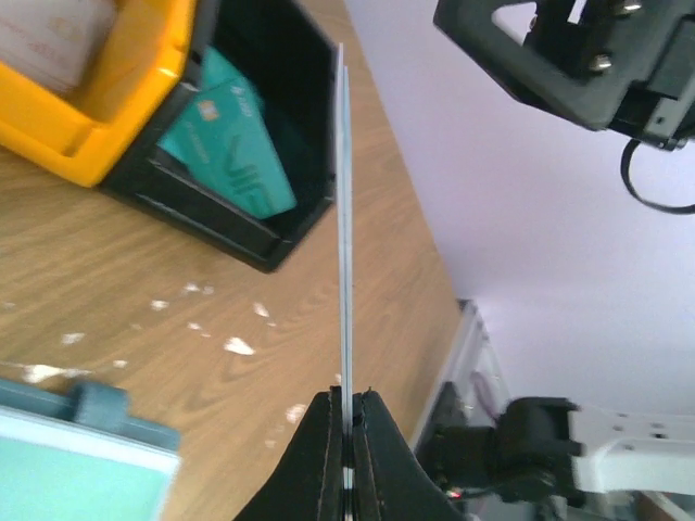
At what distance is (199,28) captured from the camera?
0.669 feet

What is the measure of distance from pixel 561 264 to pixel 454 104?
284 millimetres

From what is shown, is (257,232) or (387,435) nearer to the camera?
(387,435)

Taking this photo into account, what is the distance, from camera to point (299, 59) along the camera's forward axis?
0.330 meters

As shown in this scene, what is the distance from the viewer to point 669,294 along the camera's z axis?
588 mm

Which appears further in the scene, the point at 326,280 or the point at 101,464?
the point at 326,280

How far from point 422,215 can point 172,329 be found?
45.3cm

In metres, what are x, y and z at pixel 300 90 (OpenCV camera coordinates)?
(-0.036, -0.138, 0.336)

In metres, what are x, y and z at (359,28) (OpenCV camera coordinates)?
(0.020, -0.342, 0.611)

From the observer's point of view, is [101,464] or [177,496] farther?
[177,496]

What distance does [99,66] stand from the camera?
0.223 m

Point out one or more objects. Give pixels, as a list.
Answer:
- card [344, 216]

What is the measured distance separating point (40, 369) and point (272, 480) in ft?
0.588

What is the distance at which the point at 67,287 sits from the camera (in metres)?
0.204

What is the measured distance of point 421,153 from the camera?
649mm

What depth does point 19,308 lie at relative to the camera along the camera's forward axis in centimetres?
18.5

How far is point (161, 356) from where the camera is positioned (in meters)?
0.236

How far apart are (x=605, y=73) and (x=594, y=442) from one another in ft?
1.067
